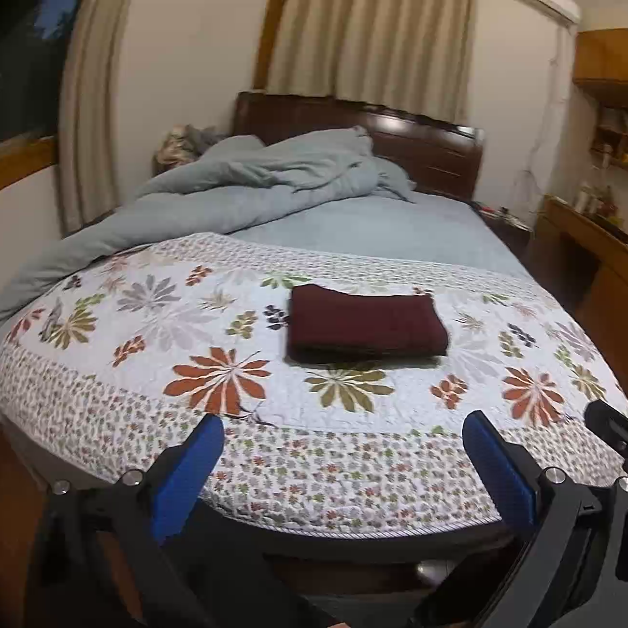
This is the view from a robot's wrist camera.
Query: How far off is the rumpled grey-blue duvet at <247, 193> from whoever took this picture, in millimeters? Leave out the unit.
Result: 1029
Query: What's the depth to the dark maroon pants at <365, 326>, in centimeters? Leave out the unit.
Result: 56.7
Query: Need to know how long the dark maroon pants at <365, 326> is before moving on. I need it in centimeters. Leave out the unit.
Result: 31.1
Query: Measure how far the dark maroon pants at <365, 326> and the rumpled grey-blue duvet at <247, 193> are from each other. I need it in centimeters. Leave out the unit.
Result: 80.8
